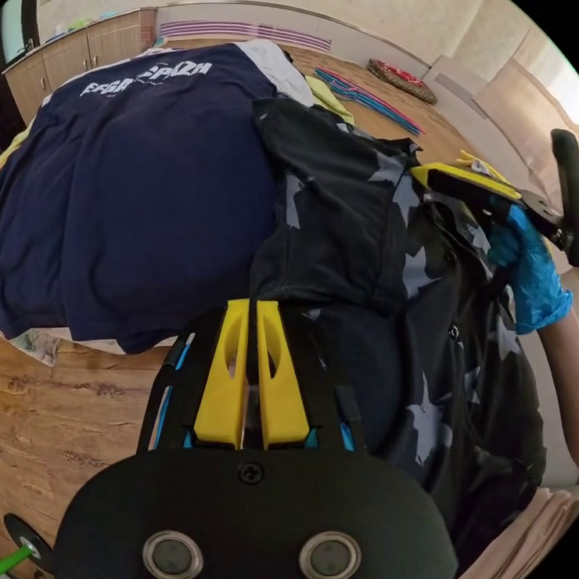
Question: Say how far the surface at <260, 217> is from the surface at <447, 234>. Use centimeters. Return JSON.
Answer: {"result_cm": 25.3}

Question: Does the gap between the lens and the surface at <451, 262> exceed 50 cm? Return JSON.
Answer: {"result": false}

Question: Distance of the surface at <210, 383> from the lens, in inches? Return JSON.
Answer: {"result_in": 2.8}

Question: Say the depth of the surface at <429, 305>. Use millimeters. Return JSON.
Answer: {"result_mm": 216}

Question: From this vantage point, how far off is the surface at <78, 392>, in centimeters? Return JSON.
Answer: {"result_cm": 46.4}

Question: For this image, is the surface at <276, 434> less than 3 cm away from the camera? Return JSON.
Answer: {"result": false}

